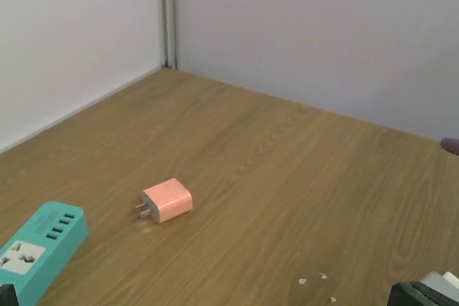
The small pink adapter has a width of four centimetres.
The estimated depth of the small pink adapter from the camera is forty-six centimetres.
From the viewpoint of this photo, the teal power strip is thirty-eight centimetres away.
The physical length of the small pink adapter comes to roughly six centimetres.
